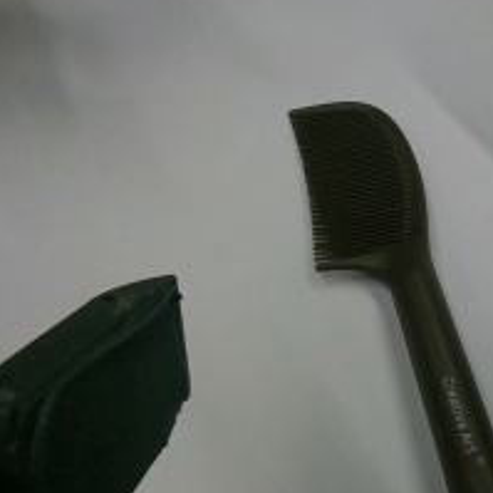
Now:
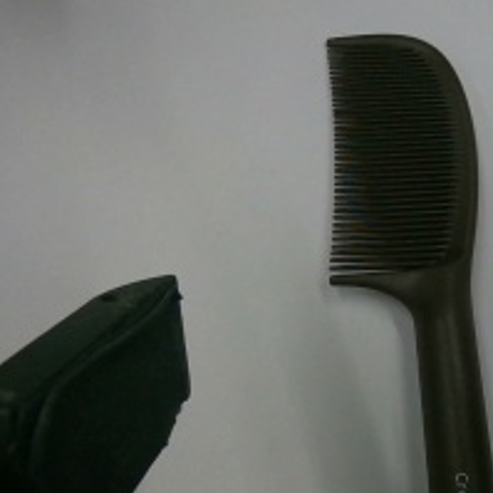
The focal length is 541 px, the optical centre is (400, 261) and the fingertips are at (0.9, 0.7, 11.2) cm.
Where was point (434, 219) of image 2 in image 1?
[393, 214]
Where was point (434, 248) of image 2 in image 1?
[396, 234]
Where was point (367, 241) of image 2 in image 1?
[342, 236]
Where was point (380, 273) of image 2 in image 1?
[355, 256]
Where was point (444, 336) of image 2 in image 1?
[414, 286]
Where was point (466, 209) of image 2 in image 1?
[417, 204]
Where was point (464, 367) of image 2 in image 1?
[436, 312]
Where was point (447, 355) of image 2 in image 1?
[420, 302]
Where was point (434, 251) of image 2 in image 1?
[397, 235]
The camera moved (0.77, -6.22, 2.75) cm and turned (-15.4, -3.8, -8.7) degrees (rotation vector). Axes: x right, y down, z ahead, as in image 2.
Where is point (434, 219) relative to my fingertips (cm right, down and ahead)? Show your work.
In image 1: (393, 214)
Lens distortion: small
With the camera's turn undone = (393, 214) rotated by (15.4, 3.8, 8.7) degrees = (449, 63)
Parallax in y = 63 - 219 = -156 px
Pixels from centre = 63 - 261 = -198 px
Depth = (focal length × move down - pixels from centre × move ahead) / parallax = (541 × (-6.22) - (-198) × 2.75) / (-156) = (-3365.02 - (-544.5)) / (-156) = -2820.52 / (-156) = 18.1 cm
Right of the camera = (x - centre x) × depth / focal length = (434 - 400) × 18.1 / 541 = 1.1 cm
Down from the camera = (y - centre y) × depth / focal length = (219 - 261) × 18.1 / 541 = -1.4 cm
From the fingertips = (right, down, depth) - fingertips = (1.1, -1.4, 18.1) - (0.9, 0.7, 11.2) = (0.2, -2.1, 6.9) cm
Between the fingers? no
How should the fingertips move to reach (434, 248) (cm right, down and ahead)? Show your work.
In image 1: (396, 234)
Lens distortion: small
With the camera's turn undone = (396, 234) rotated by (15.4, 3.8, 8.7) degrees = (449, 85)
Parallax in y = 85 - 248 = -163 px
Pixels from centre = 85 - 261 = -176 px
Depth = (focal length × move down - pixels from centre × move ahead) / parallax = (541 × (-6.22) - (-176) × 2.75) / (-163) = (-3365.02 - (-484)) / (-163) = -2881.02 / (-163) = 17.7 cm
Right of the camera = (x - centre x) × depth / focal length = (434 - 400) × 17.7 / 541 = 1.1 cm
Down from the camera = (y - centre y) × depth / focal length = (248 - 261) × 17.7 / 541 = -0.4 cm
From the fingertips = (right, down, depth) - fingertips = (1.1, -0.4, 17.7) - (0.9, 0.7, 11.2) = (0.2, -1.1, 6.5) cm
Between the fingers? no
